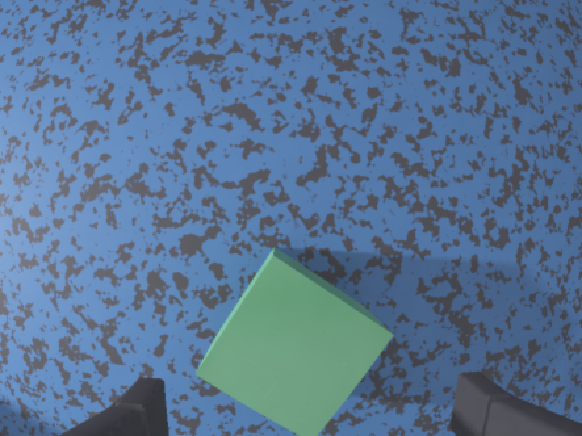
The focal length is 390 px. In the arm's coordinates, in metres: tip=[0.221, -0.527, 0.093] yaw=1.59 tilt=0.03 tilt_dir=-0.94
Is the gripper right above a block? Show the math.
Block: at (293, 347)
Spot straight below the gripper: (309, 377)
Gap right in the picture ≈ -0.007 m
Gap up in the picture ≈ 0.014 m
Picture right, in the arm's axes = (cos(yaw), sin(yaw)) = (cos(1.59), sin(1.59)) = (-0.019, 1.000)
Picture up, in the arm's axes = (-sin(yaw), cos(yaw)) = (-1.000, -0.019)
Move = gap right * picture right + gap up * picture up = -0.007 * (-0.019, 1.000) + 0.014 * (-1.000, -0.019) = (-0.014, -0.007) m
New position = tip + move = (0.221, -0.527) + (-0.014, -0.007) = (0.207, -0.534) m
Length of the move = sqrt((-0.014)^2 + (-0.007)^2) = 0.016 m
Lined up (within 0.02 m)? 0.016 < 0.02, so yes
